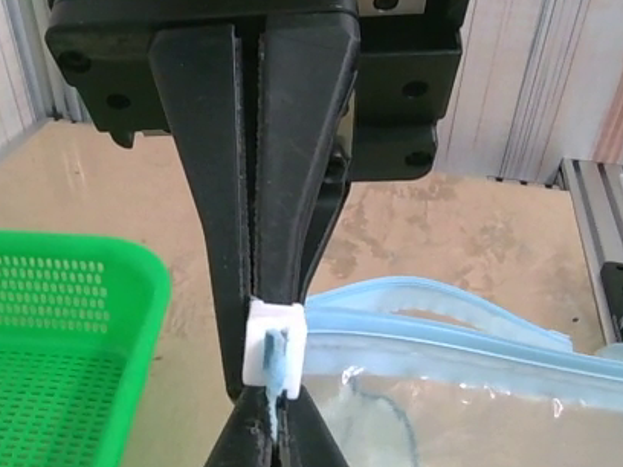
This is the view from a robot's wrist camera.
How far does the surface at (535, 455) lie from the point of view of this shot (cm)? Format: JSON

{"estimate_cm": 44.6}

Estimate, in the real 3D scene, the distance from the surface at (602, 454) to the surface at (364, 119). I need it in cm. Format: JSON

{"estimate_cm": 39.5}

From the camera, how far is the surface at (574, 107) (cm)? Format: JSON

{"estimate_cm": 74.3}

